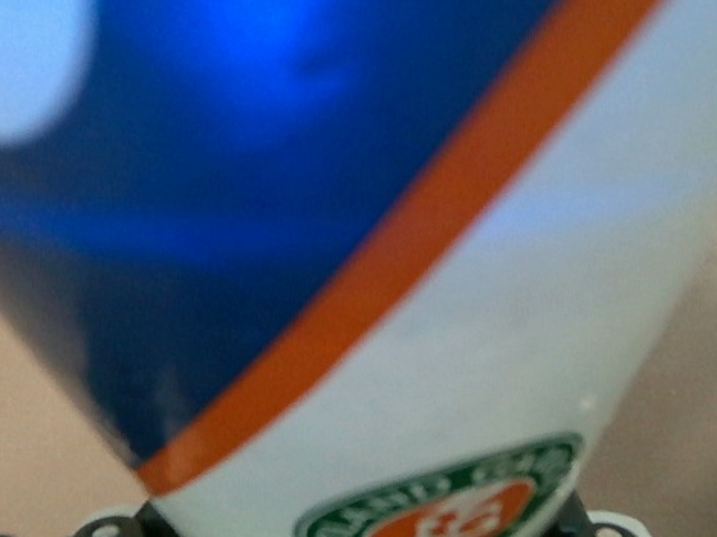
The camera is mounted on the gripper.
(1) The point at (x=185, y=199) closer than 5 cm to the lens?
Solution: No.
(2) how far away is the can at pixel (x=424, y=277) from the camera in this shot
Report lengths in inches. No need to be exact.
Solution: 3 in.
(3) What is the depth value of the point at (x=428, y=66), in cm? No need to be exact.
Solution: 7 cm.
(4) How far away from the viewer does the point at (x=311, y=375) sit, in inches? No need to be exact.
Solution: 3 in.
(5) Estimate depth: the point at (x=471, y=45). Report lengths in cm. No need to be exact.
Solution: 7 cm.
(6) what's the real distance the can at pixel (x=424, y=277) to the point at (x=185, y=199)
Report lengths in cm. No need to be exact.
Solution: 3 cm.
